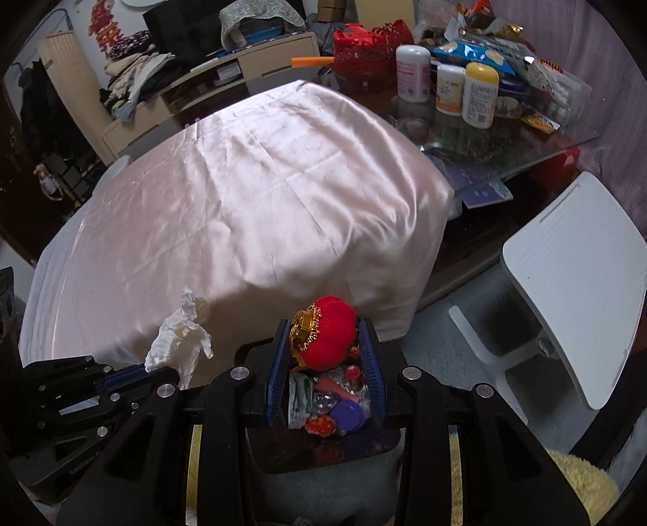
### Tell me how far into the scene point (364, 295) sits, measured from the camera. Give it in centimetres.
28.3 centimetres.

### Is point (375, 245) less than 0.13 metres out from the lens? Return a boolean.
False

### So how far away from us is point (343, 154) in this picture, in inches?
11.0 inches.

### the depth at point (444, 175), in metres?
0.259 metres.

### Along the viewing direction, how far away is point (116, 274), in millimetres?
257 millimetres.

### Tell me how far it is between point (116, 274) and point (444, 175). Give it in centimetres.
44.8 centimetres.

